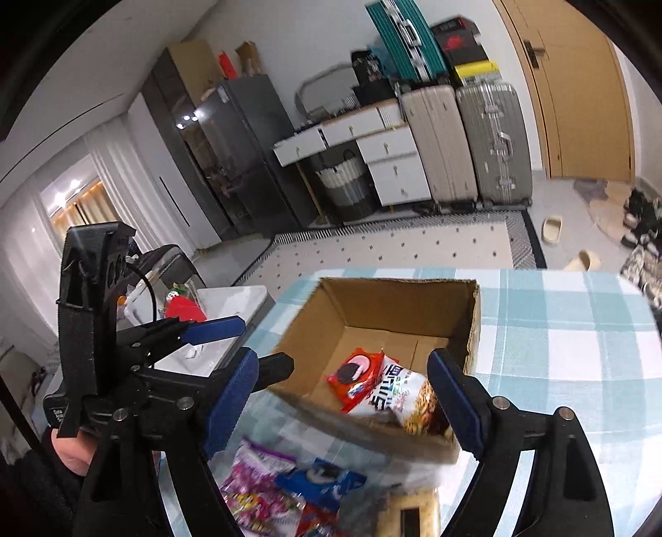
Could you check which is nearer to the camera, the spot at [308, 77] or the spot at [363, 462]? the spot at [363, 462]
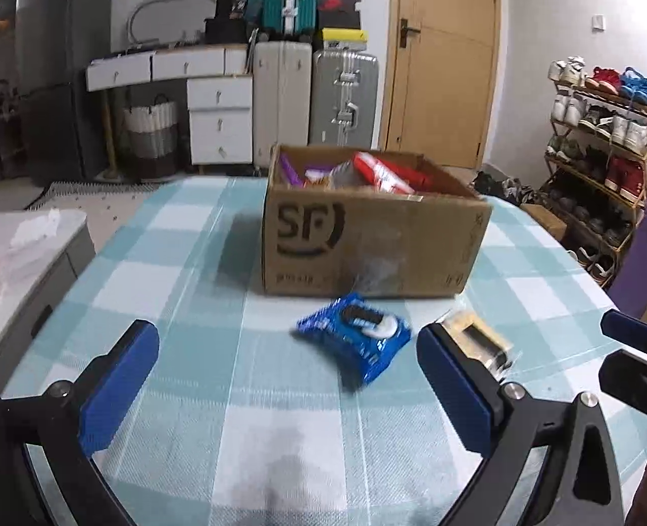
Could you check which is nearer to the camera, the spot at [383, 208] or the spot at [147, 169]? the spot at [383, 208]
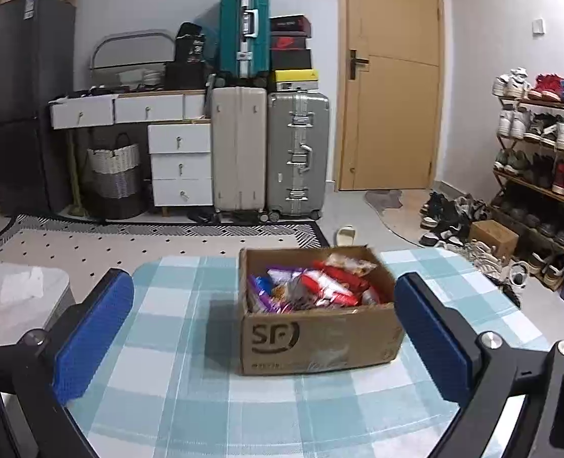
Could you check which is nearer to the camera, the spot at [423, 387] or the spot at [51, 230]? the spot at [423, 387]
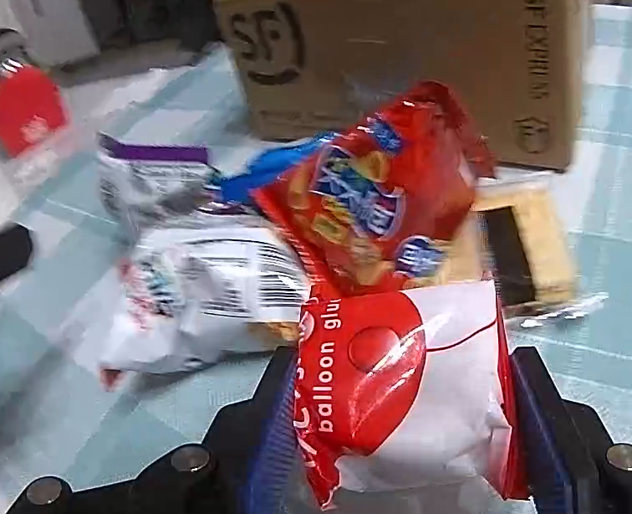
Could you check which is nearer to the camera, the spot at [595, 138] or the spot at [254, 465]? the spot at [254, 465]
